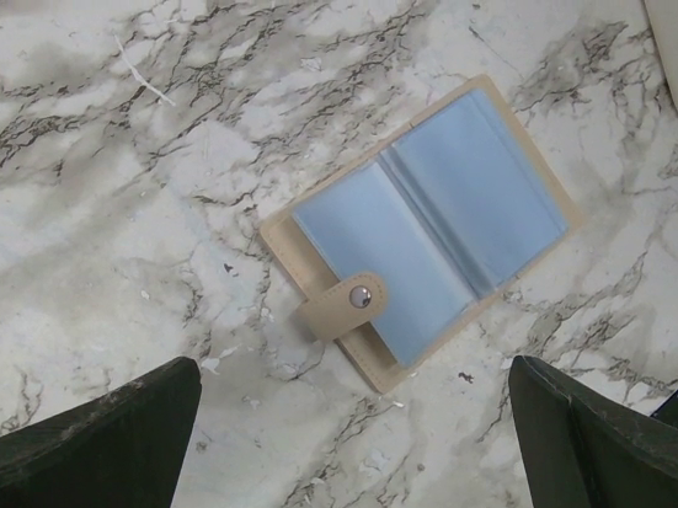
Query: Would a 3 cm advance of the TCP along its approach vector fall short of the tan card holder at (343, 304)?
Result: yes
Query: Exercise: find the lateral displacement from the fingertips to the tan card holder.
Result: 1.0 cm left
